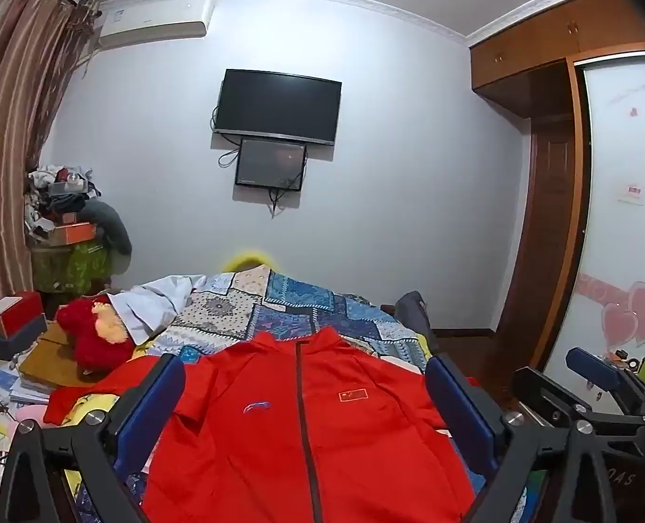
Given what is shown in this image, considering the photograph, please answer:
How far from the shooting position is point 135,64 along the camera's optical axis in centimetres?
134.5

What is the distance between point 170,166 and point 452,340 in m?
2.500

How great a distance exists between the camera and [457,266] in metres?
2.124

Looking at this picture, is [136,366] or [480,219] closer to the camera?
[136,366]

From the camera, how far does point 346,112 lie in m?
1.712

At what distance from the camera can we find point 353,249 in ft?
6.361

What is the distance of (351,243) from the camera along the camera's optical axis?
1.927 m

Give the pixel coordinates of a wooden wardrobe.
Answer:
(553, 57)

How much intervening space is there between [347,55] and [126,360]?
207.4 centimetres

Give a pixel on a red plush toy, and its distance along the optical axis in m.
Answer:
(93, 334), 0.547 m

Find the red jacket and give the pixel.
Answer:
(305, 456)

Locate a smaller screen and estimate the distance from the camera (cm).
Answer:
(271, 163), 164.3 cm

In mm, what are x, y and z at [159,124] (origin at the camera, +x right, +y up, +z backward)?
(-1040, 912, -1502)

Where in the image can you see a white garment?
(159, 301)

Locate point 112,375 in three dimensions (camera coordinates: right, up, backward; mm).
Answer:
(-446, -240, -461)

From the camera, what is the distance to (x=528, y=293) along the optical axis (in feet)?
6.372

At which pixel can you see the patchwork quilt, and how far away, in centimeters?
[305,301], 107.2 centimeters

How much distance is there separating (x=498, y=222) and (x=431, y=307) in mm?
937

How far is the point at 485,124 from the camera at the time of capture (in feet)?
6.217

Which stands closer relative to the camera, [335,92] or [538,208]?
[335,92]

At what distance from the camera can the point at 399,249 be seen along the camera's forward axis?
1.999 metres

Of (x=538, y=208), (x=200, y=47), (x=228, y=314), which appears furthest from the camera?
(x=538, y=208)

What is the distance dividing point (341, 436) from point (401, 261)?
1.702 metres
